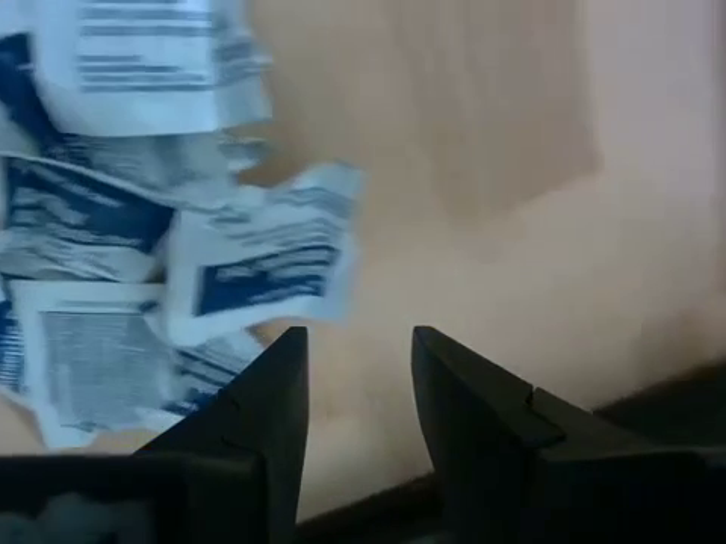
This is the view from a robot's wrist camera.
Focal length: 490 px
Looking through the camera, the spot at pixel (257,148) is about 11 cm away.
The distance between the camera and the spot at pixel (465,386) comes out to 8 cm.
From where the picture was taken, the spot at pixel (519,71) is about 12 cm away.
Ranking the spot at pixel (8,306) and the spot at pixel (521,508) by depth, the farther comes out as the spot at pixel (8,306).
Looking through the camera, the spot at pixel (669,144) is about 14 cm away.
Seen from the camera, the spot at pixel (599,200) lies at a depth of 14 cm.
